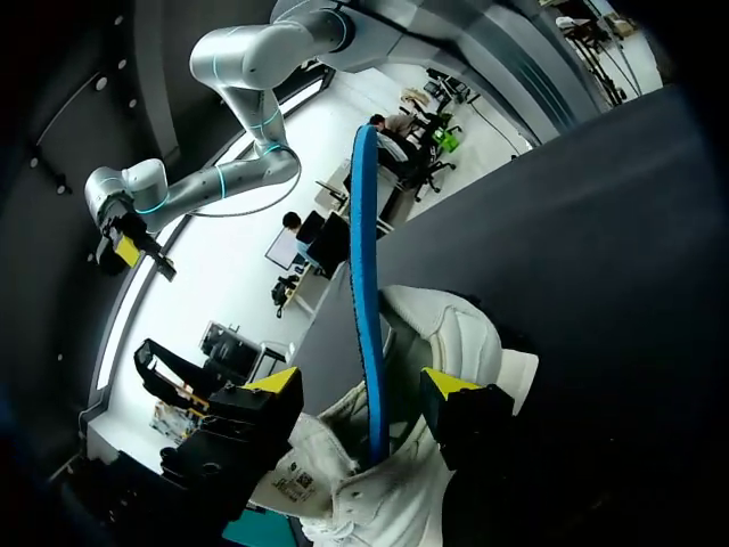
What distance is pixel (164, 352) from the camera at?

~5.1 feet

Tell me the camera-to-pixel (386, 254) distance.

~1.8 feet

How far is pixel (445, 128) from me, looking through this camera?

~11.1 feet

